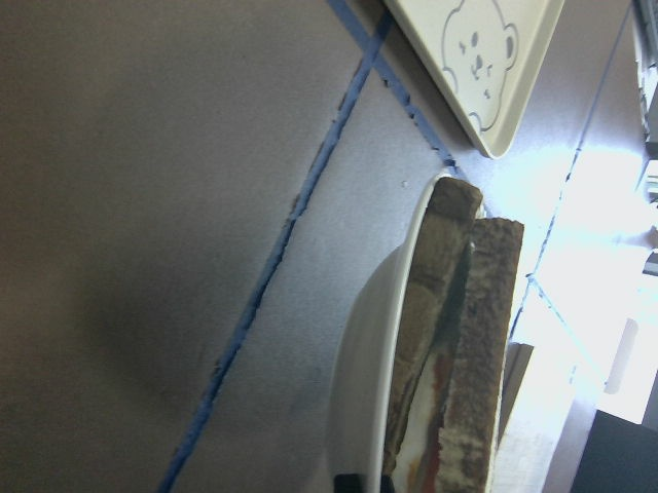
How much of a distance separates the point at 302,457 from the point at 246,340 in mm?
100

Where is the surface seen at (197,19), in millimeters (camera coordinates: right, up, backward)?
(-51, 89, -184)

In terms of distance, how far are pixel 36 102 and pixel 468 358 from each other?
0.518 feet

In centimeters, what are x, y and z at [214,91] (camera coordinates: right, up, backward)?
(-4.7, 6.5, -19.6)

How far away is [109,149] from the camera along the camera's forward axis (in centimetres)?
17.0

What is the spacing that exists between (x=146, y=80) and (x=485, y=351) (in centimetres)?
15.1

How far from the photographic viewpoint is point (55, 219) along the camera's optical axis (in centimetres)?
16.1

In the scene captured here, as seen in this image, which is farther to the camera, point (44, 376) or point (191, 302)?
point (191, 302)

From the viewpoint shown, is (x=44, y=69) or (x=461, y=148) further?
(x=461, y=148)

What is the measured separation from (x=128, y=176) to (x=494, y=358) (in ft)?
0.467

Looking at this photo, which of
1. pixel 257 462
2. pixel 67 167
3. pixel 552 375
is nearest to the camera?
pixel 67 167

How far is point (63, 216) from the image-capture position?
163 millimetres

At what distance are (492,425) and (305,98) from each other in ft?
0.550

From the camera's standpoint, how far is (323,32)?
233mm

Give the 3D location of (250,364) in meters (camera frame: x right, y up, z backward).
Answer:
(-0.040, -0.058, -0.242)

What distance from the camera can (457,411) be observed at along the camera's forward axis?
0.143 metres

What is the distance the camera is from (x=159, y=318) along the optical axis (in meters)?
0.199

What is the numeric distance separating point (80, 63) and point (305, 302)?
0.156m

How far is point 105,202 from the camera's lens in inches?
6.81

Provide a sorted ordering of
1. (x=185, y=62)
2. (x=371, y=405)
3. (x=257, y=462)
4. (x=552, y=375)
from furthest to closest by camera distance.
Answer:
(x=552, y=375) → (x=257, y=462) → (x=185, y=62) → (x=371, y=405)

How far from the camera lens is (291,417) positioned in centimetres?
27.5

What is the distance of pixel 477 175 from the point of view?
0.390 meters

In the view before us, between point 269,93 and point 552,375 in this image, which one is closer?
point 269,93
